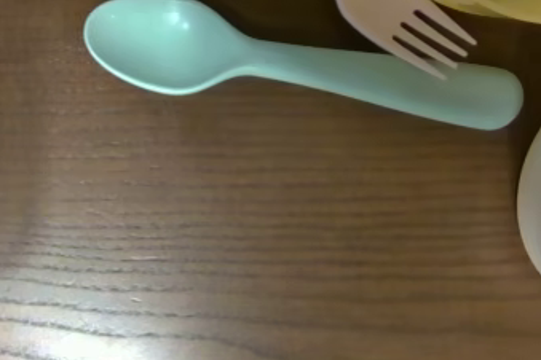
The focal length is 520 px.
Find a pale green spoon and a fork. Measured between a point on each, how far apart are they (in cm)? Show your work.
Pale green spoon: at (160, 40), depth ≈ 18.1 cm
Fork: at (380, 0), depth ≈ 18.2 cm
Offset in the image plane ≈ 7.9 cm
Depth offset = 18.2 - 18.1 = 0.1 cm
Total distance = sqrt(offset in the image plane^2 + depth offset^2) = sqrt(7.9^2 + 0.1^2) = 7.9 cm
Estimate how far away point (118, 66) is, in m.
0.182
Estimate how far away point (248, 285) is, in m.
0.212
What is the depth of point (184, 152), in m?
0.199
